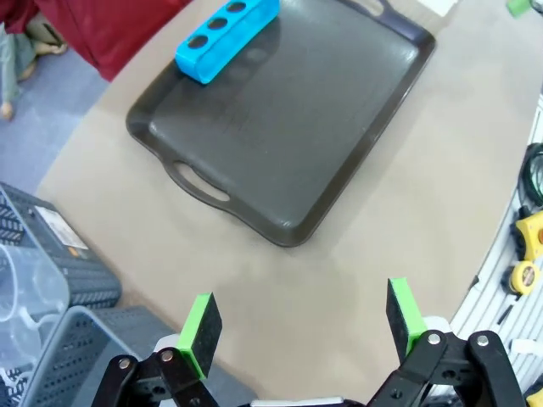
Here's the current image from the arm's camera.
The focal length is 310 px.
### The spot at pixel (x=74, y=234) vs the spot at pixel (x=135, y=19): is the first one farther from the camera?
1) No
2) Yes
1

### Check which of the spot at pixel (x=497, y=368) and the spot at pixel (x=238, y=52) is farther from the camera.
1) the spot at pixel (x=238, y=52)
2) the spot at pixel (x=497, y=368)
1

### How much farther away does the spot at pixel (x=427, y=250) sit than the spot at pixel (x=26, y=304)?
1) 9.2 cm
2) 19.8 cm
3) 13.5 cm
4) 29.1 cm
1

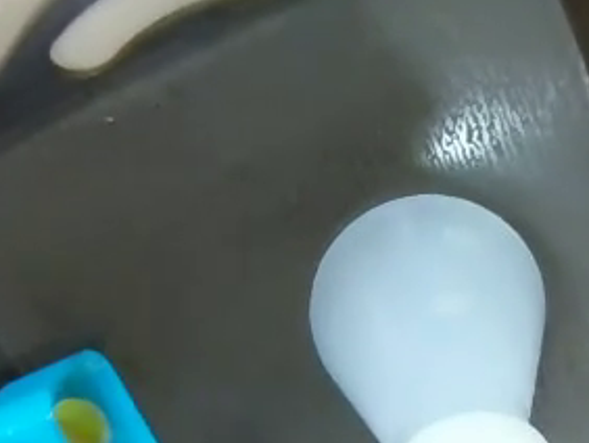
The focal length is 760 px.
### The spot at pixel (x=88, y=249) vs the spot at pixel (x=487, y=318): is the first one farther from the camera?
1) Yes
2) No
1

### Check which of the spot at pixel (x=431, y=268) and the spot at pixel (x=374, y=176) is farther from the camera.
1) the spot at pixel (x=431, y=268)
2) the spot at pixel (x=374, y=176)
2

